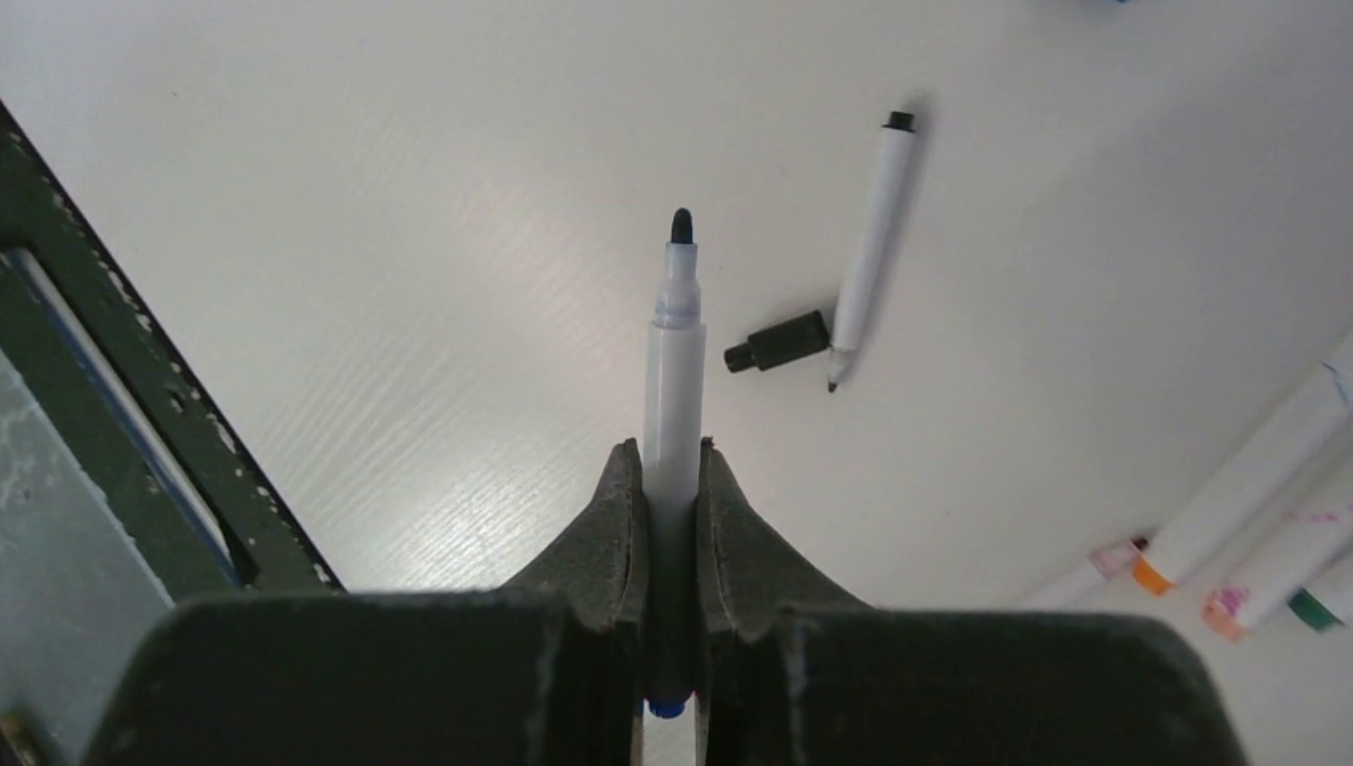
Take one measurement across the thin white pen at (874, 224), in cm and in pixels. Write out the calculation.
True size ≈ 8.6 cm
Edge pixels: (833, 392), (903, 112)
Apparent size = √((903 - 833)² + (392 - 112)²) = 289 px
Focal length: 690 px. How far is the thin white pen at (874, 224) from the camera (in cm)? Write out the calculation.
Depth = focal length · true size / apparent size = 690 · 8.6 / 289 = 20.5 cm
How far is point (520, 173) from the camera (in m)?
0.255
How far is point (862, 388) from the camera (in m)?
0.224
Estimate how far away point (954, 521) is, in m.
0.222
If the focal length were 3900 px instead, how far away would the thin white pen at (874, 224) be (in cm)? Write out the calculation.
Depth = focal length · true size / apparent size = 3900 · 8.6 / 289 = 116.1 cm
